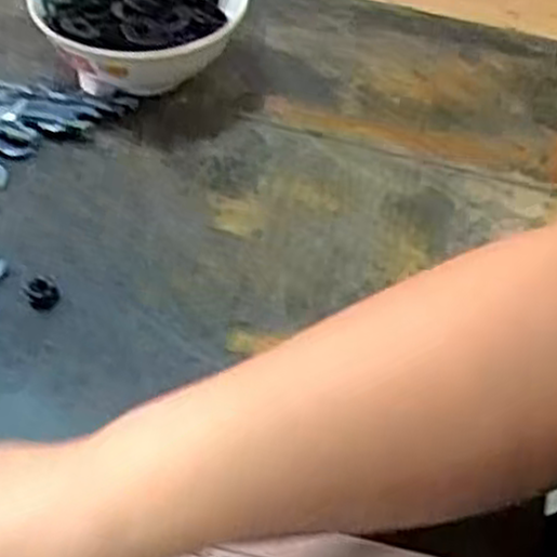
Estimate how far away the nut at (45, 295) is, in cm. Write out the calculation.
Opposite edges: (25, 293), (60, 293)
True size ≈ 1.9 cm
Size in pixels = 60 − 25 = 35 px
Focal length ≈ 870 px
Depth = focal length × true size / size in pixels = 870 × 1.9 / 35 = 47.2 cm
